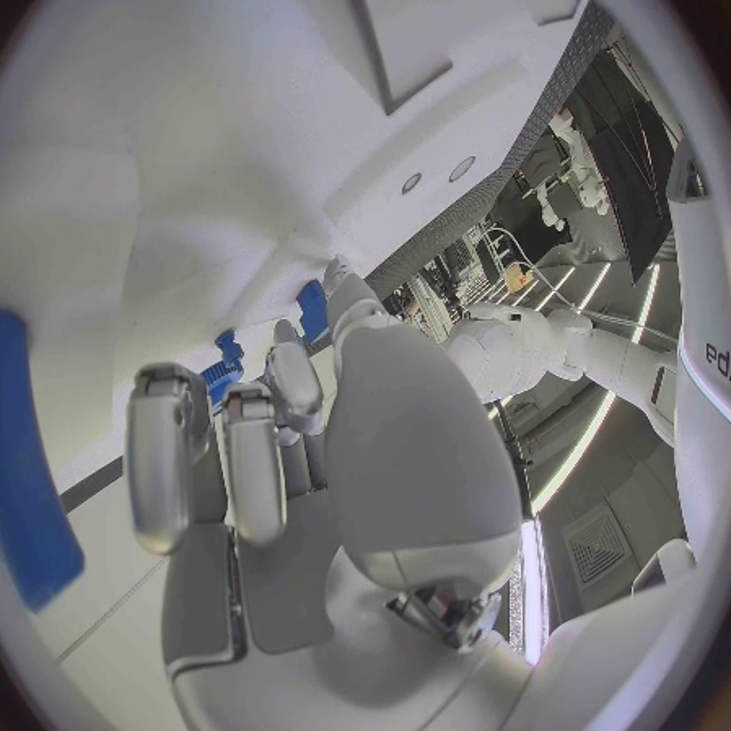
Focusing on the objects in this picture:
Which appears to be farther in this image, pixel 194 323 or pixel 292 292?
pixel 292 292

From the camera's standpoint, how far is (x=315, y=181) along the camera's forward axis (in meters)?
0.067

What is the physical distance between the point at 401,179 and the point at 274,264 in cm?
7.3

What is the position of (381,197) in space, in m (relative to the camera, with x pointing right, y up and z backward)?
(0.009, 0.070, -0.103)

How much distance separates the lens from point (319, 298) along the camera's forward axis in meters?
0.133

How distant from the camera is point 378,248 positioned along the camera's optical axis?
0.170 metres

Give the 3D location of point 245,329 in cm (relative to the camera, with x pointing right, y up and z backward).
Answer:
(-8.1, 1.9, -13.5)

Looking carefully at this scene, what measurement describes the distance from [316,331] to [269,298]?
3.3 cm

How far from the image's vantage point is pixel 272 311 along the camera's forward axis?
14.2 centimetres

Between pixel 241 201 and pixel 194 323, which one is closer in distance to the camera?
pixel 241 201

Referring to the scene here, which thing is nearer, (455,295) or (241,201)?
(241,201)

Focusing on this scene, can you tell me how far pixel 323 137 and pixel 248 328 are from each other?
11.4 centimetres

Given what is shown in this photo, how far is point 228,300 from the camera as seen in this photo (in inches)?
3.62

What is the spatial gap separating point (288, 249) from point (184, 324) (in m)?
0.056

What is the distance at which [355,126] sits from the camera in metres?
0.054

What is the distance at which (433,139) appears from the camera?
0.079m

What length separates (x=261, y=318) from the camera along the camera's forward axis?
137 mm

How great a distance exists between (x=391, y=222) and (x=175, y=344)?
0.470 feet

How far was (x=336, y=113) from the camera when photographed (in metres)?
0.046

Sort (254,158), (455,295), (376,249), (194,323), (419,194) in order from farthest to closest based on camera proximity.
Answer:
1. (455,295)
2. (376,249)
3. (419,194)
4. (194,323)
5. (254,158)

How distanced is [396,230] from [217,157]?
0.473ft

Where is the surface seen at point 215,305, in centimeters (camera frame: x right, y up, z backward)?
(-6.9, 2.2, -8.7)

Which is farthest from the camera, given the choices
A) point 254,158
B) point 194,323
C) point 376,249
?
point 376,249
